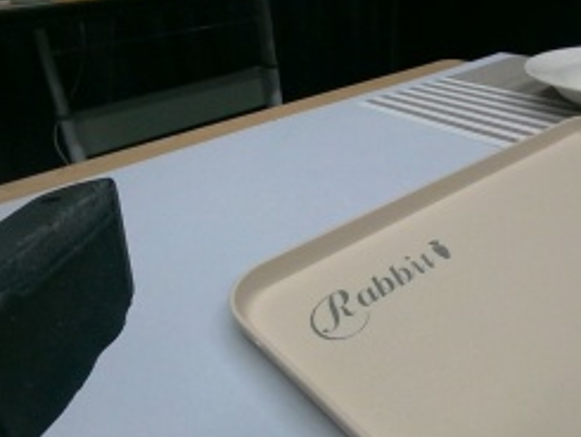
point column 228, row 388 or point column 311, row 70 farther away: Point column 311, row 70
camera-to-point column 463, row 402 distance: 20.1 cm
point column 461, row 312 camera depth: 24.9 cm
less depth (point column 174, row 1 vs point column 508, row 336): Point column 508, row 336
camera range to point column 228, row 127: 56.8 cm
